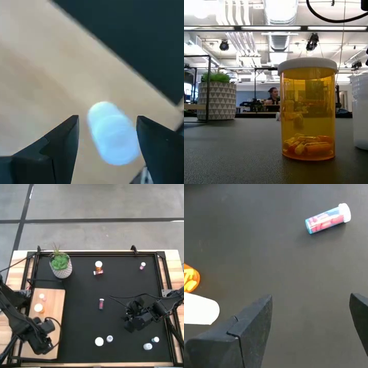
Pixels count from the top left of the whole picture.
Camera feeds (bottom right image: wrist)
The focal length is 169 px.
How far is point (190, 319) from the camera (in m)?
0.189
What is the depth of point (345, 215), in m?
0.240
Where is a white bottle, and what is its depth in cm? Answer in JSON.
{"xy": [189, 309], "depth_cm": 18.0}
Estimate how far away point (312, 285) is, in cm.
22.9
